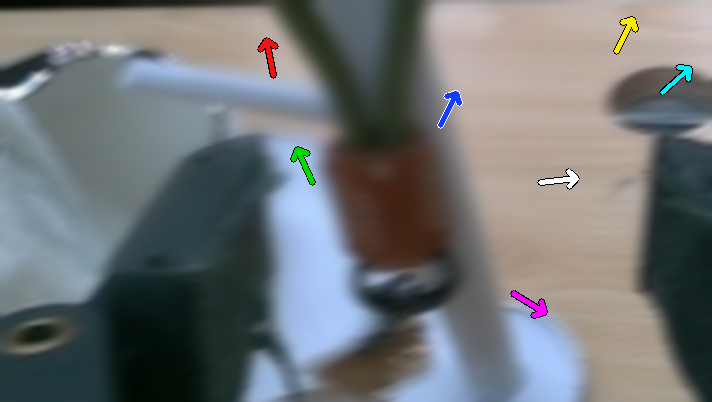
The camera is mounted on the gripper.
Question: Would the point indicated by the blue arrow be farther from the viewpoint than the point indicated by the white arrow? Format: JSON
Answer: {"value": true}

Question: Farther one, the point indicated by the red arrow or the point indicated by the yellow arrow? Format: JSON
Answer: {"value": "point indicated by the red arrow"}

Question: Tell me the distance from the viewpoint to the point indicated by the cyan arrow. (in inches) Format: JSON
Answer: {"value_in": 14.0}

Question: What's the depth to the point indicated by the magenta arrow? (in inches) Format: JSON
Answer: {"value_in": 10.6}

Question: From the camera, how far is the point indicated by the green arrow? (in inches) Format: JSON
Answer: {"value_in": 14.7}

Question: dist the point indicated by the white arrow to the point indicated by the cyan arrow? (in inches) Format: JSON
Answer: {"value_in": 3.4}

